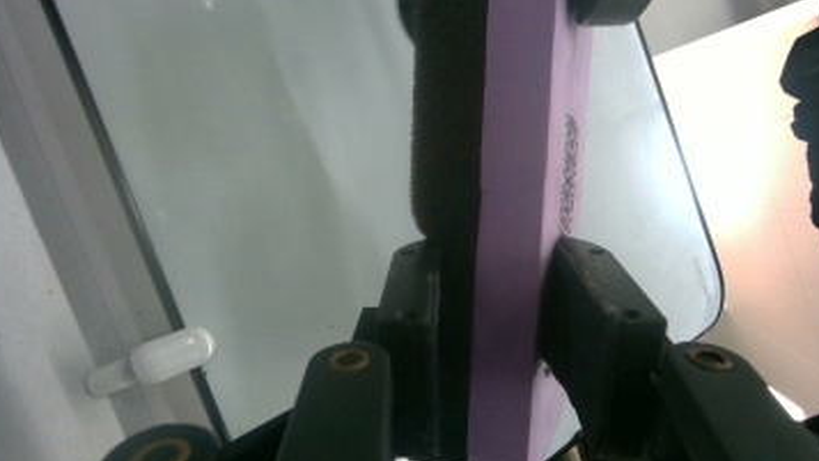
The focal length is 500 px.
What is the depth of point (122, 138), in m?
0.158
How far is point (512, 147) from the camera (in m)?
0.087
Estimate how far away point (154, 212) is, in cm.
15.9
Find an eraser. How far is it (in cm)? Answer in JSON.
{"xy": [517, 150], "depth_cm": 8.7}
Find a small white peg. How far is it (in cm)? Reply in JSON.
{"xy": [157, 358], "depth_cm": 14.8}
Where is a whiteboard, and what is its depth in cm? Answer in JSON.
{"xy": [255, 150], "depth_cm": 17.9}
